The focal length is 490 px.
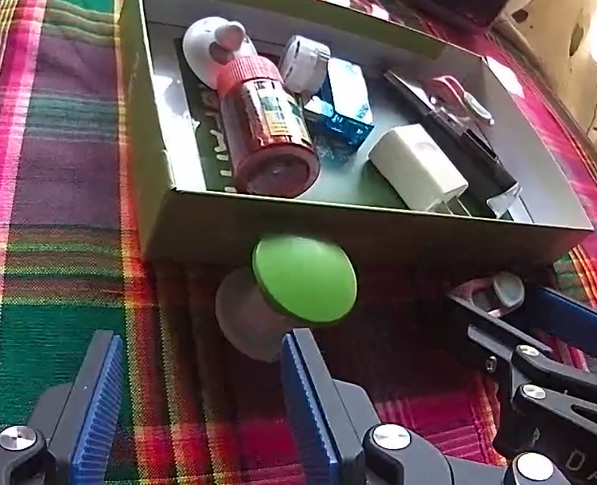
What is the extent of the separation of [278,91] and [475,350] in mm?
115

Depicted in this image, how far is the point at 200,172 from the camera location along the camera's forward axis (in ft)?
0.59

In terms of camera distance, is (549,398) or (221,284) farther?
(221,284)

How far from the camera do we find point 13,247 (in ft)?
0.43

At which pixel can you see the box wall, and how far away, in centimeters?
[360, 233], 16.6 centimeters

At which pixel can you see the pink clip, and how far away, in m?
(496, 291), 0.188 m

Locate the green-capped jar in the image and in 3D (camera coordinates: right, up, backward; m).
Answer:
(284, 297), at (-0.003, -0.014, -0.129)

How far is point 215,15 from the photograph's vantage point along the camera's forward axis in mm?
232

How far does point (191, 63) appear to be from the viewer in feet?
0.65

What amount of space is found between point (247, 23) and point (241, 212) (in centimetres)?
15.0

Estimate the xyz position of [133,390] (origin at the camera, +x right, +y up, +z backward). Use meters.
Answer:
(-0.044, -0.042, -0.127)

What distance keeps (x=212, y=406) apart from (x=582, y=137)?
1.636ft

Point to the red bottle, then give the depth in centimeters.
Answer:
[268, 125], 16.4 centimeters

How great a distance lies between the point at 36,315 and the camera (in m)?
0.12

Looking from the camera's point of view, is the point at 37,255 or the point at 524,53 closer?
the point at 37,255

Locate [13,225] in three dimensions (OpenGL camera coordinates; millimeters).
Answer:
(-88, 5, -135)

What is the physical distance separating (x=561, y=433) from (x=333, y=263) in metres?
0.08

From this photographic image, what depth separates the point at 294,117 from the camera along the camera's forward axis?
17.1 cm

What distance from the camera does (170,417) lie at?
0.418ft

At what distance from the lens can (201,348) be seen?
14.4 centimetres

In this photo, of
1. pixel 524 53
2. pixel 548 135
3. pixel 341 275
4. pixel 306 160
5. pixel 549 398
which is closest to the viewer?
pixel 549 398
